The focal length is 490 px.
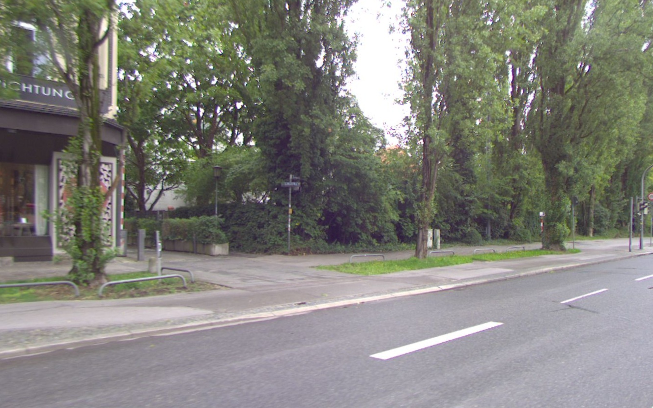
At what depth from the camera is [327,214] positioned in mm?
26715

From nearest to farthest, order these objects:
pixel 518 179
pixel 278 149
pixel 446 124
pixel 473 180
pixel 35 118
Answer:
1. pixel 35 118
2. pixel 446 124
3. pixel 278 149
4. pixel 473 180
5. pixel 518 179

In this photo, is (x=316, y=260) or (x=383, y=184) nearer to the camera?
(x=316, y=260)

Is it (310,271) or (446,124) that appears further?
(446,124)

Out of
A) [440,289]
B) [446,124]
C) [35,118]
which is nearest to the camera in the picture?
[440,289]

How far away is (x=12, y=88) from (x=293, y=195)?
14972 millimetres

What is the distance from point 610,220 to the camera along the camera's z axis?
4964 cm

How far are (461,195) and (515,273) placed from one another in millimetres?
14824

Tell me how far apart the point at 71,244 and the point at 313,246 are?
495 inches

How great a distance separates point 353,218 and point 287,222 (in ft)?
13.3

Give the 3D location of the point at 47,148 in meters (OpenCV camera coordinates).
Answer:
(-8.82, -1.67, 15.46)

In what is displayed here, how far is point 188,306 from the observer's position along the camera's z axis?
8.71 m

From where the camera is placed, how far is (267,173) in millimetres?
22020

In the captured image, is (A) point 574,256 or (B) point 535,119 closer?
(A) point 574,256

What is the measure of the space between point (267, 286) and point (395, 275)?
177 inches

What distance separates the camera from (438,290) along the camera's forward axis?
12.1m

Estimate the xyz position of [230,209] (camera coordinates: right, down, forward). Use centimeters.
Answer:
(-496, 26, 2524)

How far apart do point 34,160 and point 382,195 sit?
15.7 m

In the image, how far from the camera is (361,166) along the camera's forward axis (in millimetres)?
21869

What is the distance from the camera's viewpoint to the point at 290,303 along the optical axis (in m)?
9.42

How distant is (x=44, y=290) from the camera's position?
33.7 feet

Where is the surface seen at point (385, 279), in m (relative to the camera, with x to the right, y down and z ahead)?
(1.63, 2.00, 13.29)

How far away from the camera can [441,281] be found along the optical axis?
13.2 meters
